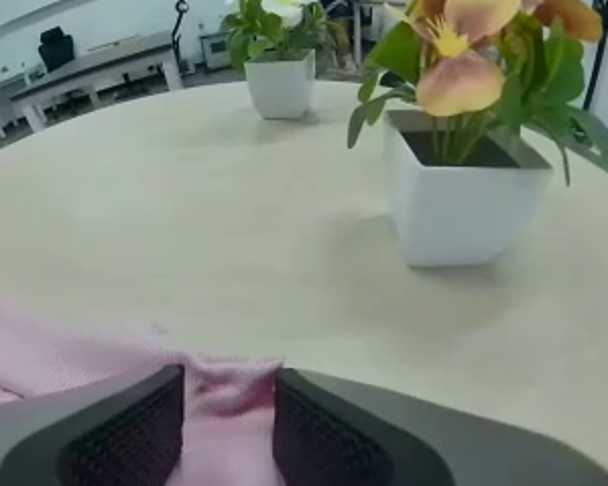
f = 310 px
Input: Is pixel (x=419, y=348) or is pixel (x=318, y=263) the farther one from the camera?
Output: Pixel (x=318, y=263) is deeper.
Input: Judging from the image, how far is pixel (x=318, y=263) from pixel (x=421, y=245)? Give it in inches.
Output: About 2.3 in, straight-line.
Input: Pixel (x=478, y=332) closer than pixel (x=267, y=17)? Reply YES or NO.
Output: YES
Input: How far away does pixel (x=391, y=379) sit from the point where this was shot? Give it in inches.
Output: It's about 5.1 in away.
